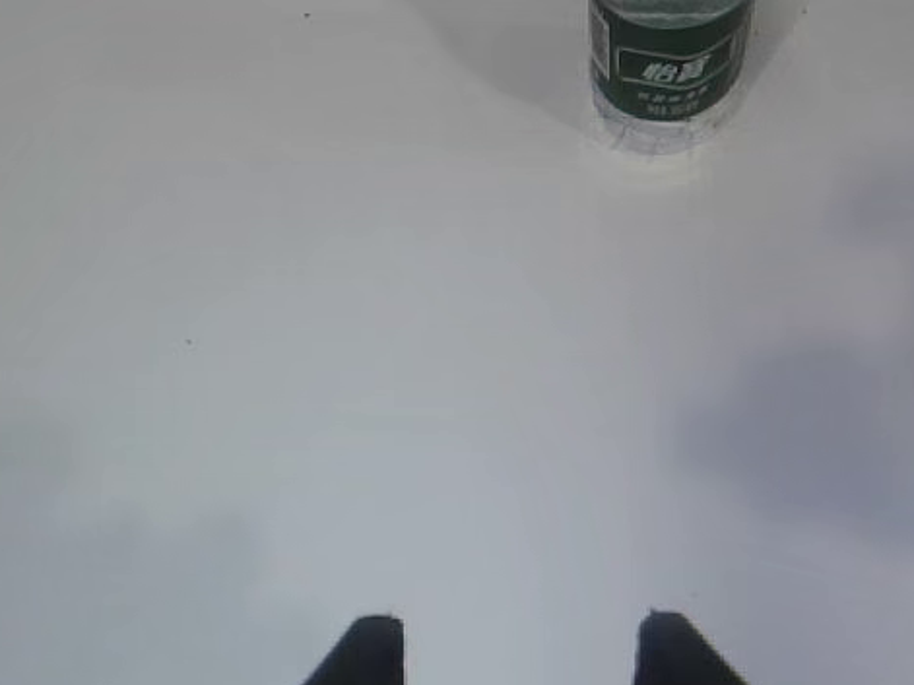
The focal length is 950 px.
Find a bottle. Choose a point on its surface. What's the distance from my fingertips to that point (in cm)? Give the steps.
Where the fingertips would meet: at (517, 683), depth ≈ 12.0 cm
Bottle: at (668, 55), depth ≈ 33.5 cm
Ahead = object depth − fingertip depth = 33.5 − 12.0 = 21.5 cm
Right of the fingertips ≈ 5.7 cm
Down from the fingertips ≈ -16.3 cm
Distance = √(ahead² + right² + down²) = √(21.5² + 5.7² + (-16.3)²) = 27.6 cm
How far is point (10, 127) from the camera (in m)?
0.436
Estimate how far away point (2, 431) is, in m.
0.394
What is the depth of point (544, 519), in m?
0.360
